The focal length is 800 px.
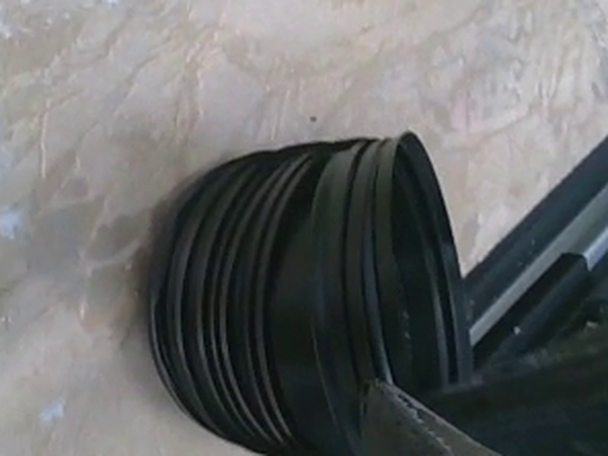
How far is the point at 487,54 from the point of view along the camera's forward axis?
0.339 metres

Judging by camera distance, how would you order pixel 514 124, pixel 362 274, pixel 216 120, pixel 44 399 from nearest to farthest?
1. pixel 362 274
2. pixel 44 399
3. pixel 216 120
4. pixel 514 124

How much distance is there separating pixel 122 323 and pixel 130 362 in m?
0.012

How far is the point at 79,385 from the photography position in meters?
0.219

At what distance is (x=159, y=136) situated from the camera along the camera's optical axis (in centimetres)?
23.1

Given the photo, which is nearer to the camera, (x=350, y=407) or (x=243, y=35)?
(x=350, y=407)

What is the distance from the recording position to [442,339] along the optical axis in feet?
0.792

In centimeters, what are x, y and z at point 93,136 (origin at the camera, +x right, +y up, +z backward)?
(-5.8, 2.5, -21.6)

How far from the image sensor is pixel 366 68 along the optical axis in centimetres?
29.0

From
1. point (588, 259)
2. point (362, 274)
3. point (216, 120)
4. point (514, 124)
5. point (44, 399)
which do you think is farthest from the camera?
point (588, 259)

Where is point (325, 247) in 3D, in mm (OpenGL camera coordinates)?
(5, -5, -187)

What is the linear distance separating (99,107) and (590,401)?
14.2 cm

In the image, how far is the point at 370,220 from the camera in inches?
7.44

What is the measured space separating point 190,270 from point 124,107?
0.164ft

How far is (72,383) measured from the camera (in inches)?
8.56

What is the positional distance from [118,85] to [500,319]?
0.723 feet

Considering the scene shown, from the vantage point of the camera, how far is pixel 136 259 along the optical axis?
0.750 feet

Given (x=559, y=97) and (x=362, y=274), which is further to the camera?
(x=559, y=97)

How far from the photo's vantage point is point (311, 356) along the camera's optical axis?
184 millimetres

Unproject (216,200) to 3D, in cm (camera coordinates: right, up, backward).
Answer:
(-2.4, 0.7, -21.6)

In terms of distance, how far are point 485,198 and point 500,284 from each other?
0.143ft

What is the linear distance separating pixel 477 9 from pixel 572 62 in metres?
0.077

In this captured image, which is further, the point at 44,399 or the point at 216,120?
the point at 216,120
